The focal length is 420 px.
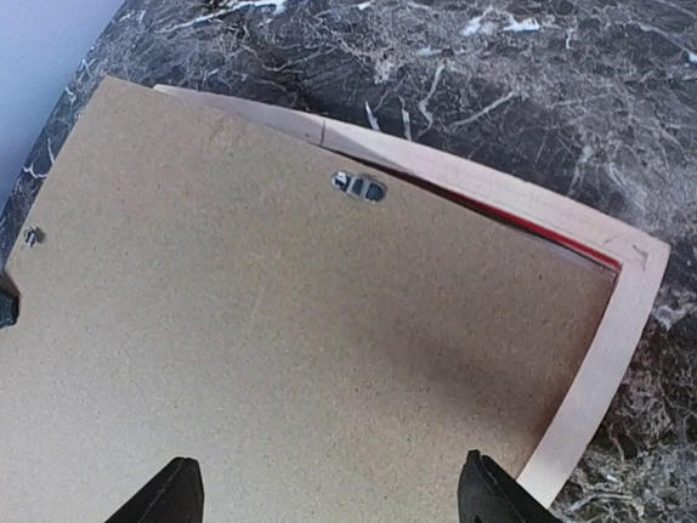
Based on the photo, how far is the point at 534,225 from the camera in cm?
14.6

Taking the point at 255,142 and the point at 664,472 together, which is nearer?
the point at 664,472

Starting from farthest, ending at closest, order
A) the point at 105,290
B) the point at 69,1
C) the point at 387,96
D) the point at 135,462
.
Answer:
the point at 69,1 > the point at 387,96 > the point at 105,290 > the point at 135,462

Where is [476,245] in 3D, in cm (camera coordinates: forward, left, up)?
(14.9, -4.7, 0.6)

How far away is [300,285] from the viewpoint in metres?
0.16

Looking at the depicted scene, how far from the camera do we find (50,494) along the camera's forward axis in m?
0.17

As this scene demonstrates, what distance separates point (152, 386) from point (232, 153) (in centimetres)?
11.5

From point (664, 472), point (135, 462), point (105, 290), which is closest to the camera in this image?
point (664, 472)

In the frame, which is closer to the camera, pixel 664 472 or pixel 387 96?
pixel 664 472

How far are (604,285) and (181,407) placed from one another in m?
0.18

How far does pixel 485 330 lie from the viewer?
0.14m

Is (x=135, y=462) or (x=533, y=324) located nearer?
(x=533, y=324)

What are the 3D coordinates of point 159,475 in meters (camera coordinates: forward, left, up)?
(0.077, 0.041, -0.047)

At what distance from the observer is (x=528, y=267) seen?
0.468ft

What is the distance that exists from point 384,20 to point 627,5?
146 millimetres

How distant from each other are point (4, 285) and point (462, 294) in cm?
27.6

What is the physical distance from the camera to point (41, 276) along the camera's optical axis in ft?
0.66

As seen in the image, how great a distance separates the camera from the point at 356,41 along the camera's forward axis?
0.751 feet

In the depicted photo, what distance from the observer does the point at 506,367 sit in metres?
0.14

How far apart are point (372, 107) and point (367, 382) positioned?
0.464ft

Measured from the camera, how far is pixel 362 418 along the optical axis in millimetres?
146

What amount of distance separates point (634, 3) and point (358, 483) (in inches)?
10.84

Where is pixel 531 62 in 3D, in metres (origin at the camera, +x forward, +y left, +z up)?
(0.180, -0.093, 0.100)
